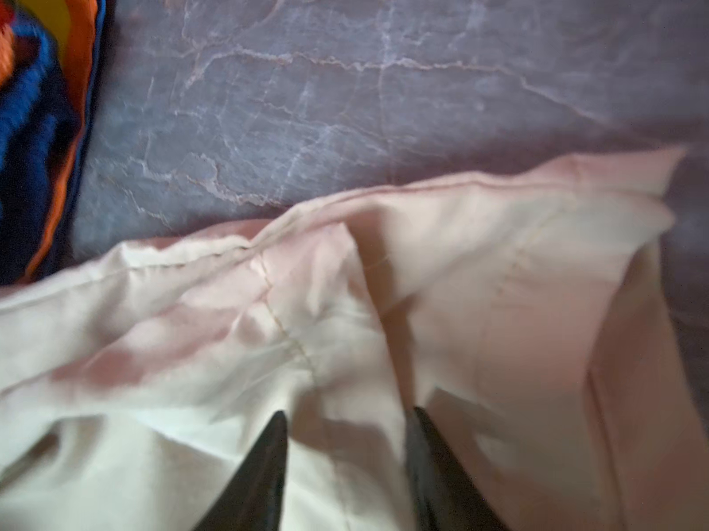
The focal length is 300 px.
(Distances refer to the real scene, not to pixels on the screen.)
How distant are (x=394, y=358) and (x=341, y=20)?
14.7 cm

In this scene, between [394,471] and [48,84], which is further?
[48,84]

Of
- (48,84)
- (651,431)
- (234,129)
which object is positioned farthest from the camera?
(48,84)

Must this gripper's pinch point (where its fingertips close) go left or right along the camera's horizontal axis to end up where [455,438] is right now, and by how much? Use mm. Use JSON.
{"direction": "right", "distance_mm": 35}

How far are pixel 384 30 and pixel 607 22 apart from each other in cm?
8.1

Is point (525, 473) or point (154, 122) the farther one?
point (154, 122)

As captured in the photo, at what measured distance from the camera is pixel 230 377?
10.2 centimetres

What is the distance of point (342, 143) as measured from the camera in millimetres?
130

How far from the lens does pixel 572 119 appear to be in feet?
0.332

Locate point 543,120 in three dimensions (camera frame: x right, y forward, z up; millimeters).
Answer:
(65, 104, 47)

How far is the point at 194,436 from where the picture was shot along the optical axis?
0.351 ft

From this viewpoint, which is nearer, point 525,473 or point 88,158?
point 525,473

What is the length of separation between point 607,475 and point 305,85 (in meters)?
0.172

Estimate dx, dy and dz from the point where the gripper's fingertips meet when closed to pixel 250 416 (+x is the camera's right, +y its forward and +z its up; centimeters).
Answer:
(-3.2, 1.0, -0.2)

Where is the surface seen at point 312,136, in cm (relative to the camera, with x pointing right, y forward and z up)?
(-2.0, 13.6, 5.6)

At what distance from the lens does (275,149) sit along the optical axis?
14.2cm

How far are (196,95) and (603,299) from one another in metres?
0.209

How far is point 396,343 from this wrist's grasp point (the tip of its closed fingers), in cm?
3.1

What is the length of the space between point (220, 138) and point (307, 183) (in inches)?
2.49

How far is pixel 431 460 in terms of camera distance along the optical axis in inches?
2.90

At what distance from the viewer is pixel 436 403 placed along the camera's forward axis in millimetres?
96

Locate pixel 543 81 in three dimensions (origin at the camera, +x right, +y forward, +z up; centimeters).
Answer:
(6.6, 10.6, 6.1)

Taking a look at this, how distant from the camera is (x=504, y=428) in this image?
3.49 inches

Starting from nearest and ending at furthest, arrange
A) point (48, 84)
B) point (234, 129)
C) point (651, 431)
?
1. point (651, 431)
2. point (234, 129)
3. point (48, 84)

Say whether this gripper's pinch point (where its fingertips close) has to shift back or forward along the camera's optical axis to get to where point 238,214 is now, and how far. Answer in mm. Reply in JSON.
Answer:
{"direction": "forward", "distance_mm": 47}

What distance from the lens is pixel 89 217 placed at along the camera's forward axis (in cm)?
18.5
